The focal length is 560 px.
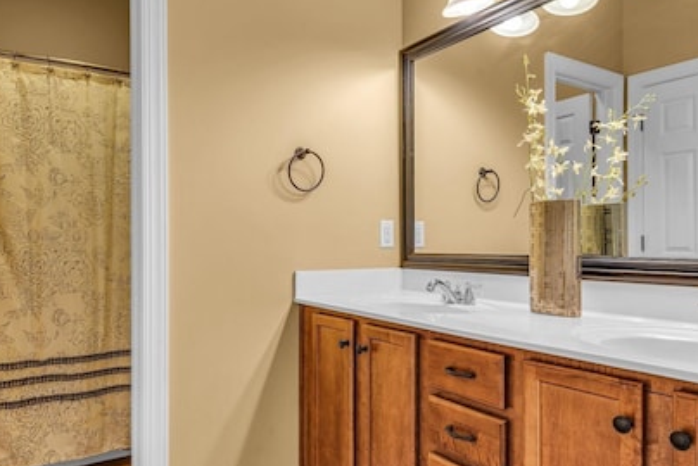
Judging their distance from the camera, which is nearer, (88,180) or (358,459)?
(358,459)

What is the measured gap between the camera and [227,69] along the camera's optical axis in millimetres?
1984

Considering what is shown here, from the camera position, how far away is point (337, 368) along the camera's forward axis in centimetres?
188

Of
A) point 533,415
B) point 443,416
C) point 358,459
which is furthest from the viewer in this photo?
point 358,459

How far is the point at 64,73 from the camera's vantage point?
2560 millimetres

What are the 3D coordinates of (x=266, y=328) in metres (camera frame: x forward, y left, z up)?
(2.07, 0.31, -0.36)

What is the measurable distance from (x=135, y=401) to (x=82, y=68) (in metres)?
1.67

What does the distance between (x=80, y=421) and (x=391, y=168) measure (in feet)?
6.10

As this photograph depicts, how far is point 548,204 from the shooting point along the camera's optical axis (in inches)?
66.2

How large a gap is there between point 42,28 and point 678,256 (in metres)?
2.80

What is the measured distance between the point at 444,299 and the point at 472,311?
0.20 metres

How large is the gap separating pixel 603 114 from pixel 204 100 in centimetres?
129

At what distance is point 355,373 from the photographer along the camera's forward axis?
1.80 m

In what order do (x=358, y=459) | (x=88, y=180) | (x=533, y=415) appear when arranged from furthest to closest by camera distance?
(x=88, y=180) → (x=358, y=459) → (x=533, y=415)

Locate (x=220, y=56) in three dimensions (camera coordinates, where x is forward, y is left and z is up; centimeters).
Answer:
(197, 46, 63)

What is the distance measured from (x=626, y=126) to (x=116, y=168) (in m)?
2.21

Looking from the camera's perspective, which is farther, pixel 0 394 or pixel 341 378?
pixel 0 394

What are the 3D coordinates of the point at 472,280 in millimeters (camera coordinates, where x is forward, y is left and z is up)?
(2120, -464, -180)

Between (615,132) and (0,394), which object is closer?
(615,132)

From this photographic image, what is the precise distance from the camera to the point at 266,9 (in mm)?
2081

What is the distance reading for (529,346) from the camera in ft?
4.02

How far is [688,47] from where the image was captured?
1.52 meters

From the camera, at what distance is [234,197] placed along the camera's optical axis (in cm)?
199
